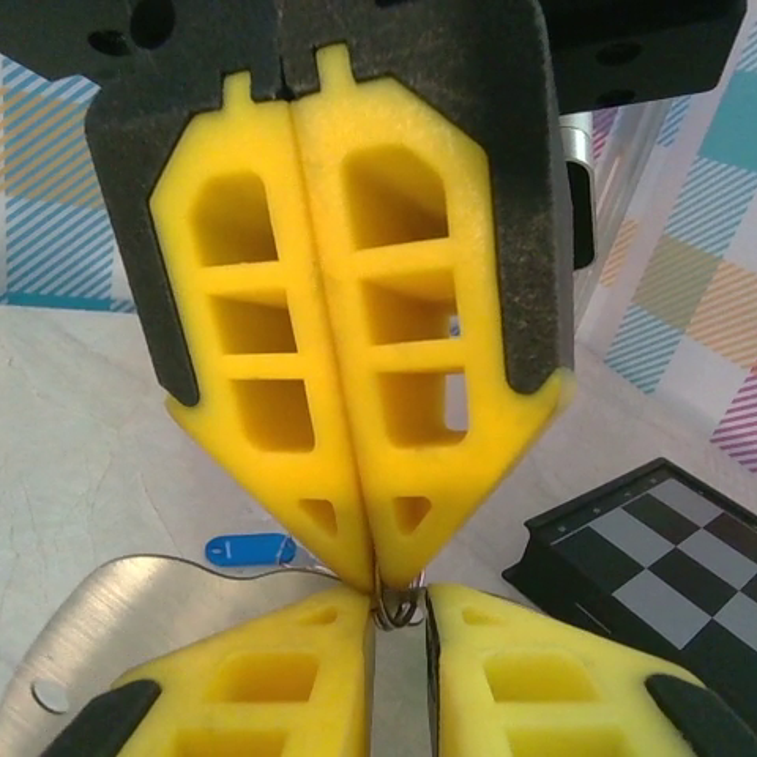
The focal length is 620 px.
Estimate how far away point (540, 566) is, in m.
0.35
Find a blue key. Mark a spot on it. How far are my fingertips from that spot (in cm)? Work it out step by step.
Where the fingertips would meet: at (403, 614), depth ~ 9.3 cm
Blue key: at (234, 551), depth ~ 32.9 cm
Ahead = object depth - fingertip depth = 32.9 - 9.3 = 23.6 cm
Right of the fingertips ~ -8.6 cm
Down from the fingertips ~ 5.6 cm
Straight-line distance = sqrt(ahead**2 + right**2 + down**2) = sqrt(23.6**2 + (-8.6)**2 + 5.6**2) = 25.7 cm
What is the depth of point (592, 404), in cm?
64.3
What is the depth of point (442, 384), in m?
0.08
